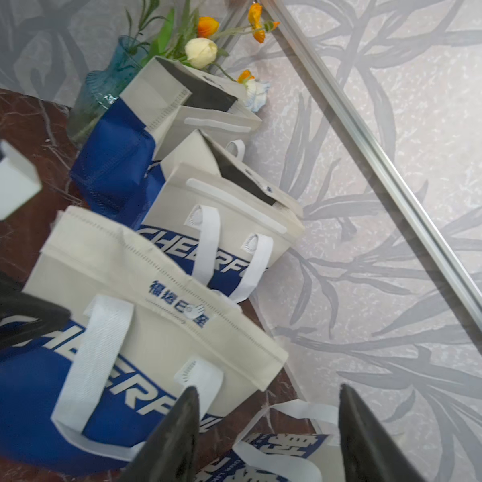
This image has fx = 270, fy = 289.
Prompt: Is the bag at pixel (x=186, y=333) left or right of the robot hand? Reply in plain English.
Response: My answer: left.

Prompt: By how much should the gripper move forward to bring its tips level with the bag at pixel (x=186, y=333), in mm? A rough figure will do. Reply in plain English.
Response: Approx. 99 mm.

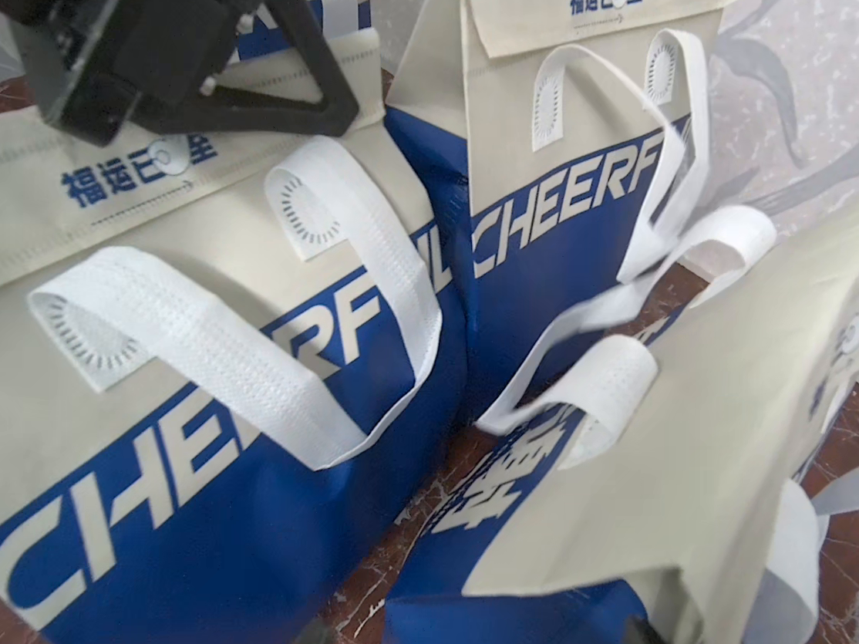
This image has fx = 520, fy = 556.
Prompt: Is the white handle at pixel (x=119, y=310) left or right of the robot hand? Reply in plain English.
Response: My answer: left.

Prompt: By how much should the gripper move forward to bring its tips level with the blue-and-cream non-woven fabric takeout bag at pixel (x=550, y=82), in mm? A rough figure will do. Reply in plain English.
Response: Approx. 186 mm.

